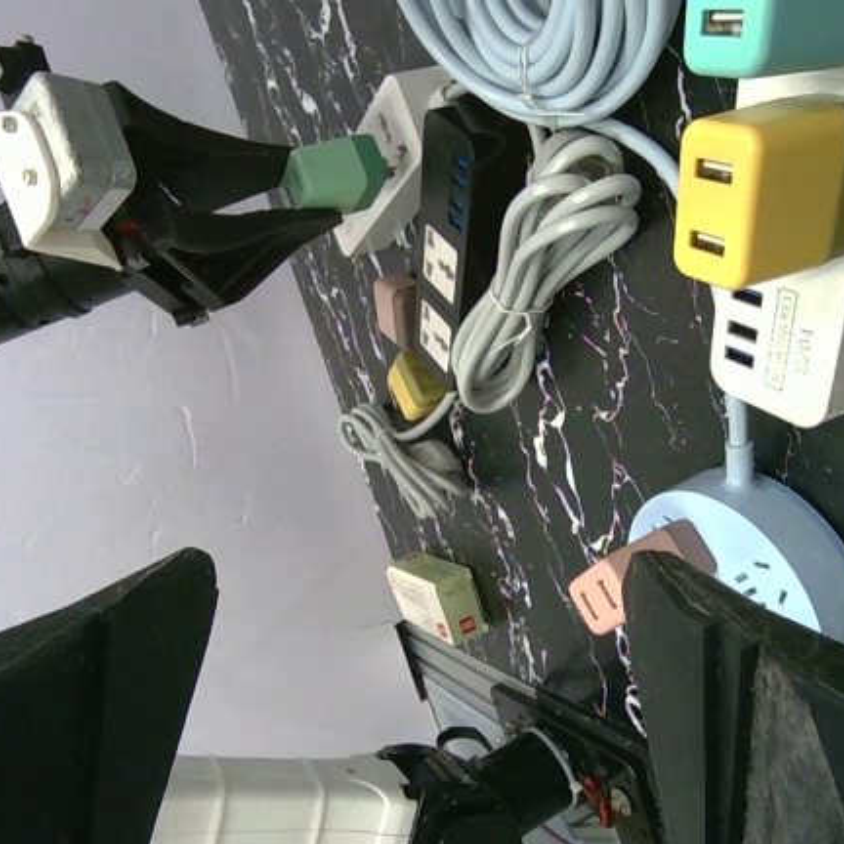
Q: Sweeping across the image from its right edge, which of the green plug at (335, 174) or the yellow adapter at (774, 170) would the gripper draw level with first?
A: The yellow adapter
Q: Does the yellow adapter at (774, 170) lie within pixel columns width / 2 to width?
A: Yes
